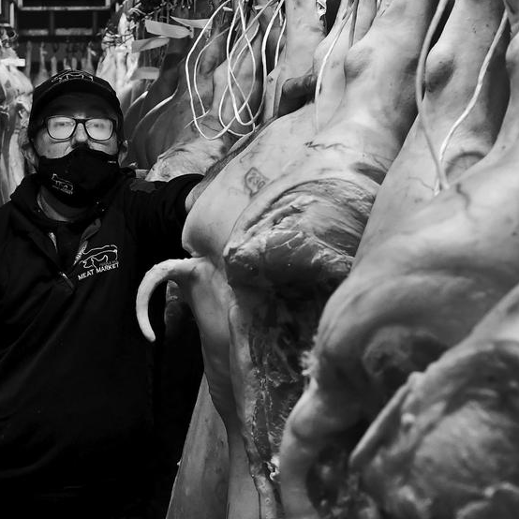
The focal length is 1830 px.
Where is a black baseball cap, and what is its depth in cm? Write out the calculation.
Position in the image: (69, 88)
Endpoints: (31, 96), (113, 89)
Apparent size = √((113 - 31)² + (96 - 89)²) = 82 px
Physical size ≈ 18.7 cm
Distance = focal length · physical size / apparent size = 1830 · 18.7 / 82 = 417.3 cm
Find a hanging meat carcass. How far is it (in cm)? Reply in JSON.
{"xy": [226, 92], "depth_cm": 379.0}
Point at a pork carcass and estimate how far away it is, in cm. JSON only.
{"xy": [449, 105], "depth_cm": 246.1}
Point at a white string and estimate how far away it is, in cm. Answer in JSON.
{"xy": [435, 28], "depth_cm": 253.6}
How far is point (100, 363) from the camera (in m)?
3.725
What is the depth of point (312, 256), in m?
2.570
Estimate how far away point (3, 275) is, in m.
3.844
